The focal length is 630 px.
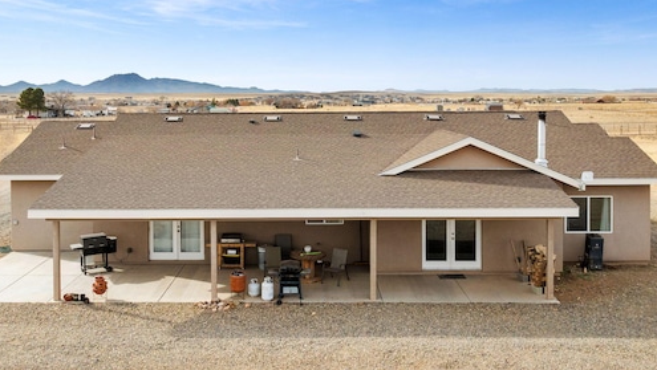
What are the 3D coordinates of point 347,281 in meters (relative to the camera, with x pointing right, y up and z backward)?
(0.45, -2.38, -15.47)

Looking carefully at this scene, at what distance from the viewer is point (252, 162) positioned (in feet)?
55.6

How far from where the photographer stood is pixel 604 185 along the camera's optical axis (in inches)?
671

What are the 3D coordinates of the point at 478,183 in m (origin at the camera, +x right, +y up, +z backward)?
(3.55, 0.03, -15.11)

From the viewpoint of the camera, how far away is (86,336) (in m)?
11.7

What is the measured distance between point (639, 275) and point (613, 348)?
5.89 metres

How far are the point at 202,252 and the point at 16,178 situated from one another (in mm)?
5961

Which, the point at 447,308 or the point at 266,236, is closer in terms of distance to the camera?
the point at 447,308

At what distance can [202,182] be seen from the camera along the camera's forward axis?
1518 centimetres

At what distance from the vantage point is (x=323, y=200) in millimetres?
13923

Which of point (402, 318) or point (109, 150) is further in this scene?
point (109, 150)

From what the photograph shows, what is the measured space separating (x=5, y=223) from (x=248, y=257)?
1103 cm

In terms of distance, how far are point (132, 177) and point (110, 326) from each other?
455 centimetres

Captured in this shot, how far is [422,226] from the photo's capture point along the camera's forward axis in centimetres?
1622

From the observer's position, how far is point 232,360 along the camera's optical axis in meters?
10.6

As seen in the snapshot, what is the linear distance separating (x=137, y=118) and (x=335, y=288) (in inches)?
437

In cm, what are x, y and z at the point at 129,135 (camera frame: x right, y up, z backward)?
(-637, 157, -1986)

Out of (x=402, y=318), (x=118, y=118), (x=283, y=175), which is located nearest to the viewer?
(x=402, y=318)

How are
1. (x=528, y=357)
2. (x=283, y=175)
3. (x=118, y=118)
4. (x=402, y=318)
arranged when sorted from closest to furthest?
(x=528, y=357), (x=402, y=318), (x=283, y=175), (x=118, y=118)

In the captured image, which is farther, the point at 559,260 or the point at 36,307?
the point at 559,260

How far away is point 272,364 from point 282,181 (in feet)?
18.7

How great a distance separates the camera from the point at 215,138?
63.4 ft

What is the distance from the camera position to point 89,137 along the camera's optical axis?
2135 cm
